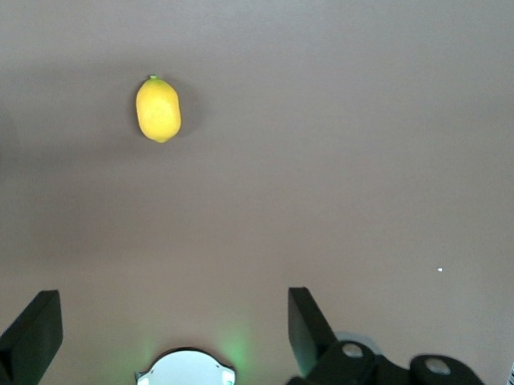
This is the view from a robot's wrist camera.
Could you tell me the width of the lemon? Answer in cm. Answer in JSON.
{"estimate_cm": 5.8}

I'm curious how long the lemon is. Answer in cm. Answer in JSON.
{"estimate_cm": 9.3}

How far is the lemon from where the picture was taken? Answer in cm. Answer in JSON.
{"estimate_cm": 51.0}

